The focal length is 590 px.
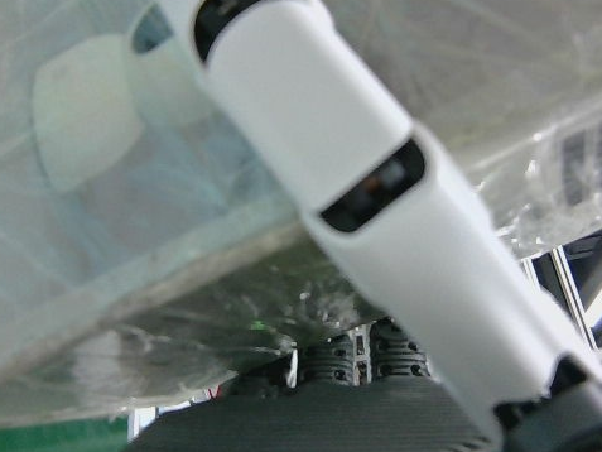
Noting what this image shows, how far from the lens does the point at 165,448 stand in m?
0.097

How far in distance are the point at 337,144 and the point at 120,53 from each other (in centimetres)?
8.1

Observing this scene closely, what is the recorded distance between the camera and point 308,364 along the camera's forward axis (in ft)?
0.512

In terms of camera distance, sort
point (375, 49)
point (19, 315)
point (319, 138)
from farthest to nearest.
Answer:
point (19, 315) > point (375, 49) > point (319, 138)

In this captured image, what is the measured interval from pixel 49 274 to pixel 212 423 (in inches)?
1.96

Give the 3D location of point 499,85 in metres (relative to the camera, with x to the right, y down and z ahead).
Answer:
(0.032, -0.023, 0.093)

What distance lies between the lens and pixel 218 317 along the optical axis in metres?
0.128

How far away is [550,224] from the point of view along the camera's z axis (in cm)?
13.6

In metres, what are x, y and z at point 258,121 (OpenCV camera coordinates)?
(-0.006, -0.014, 0.082)

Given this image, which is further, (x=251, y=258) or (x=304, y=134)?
(x=251, y=258)

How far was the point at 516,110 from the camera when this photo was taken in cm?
9.1

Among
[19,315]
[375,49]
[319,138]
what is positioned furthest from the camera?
[19,315]

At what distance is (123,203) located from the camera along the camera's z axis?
123 millimetres

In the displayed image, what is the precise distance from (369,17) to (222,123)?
0.112 ft

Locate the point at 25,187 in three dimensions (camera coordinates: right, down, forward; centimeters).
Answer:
(-6.3, -0.9, 13.8)

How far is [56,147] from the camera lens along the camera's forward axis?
136 mm

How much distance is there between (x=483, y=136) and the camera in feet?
0.300

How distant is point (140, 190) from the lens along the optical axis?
0.398ft

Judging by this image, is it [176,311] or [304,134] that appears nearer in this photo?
[304,134]

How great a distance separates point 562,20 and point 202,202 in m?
0.072

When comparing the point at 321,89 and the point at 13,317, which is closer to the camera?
the point at 321,89

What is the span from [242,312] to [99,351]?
1.26 inches
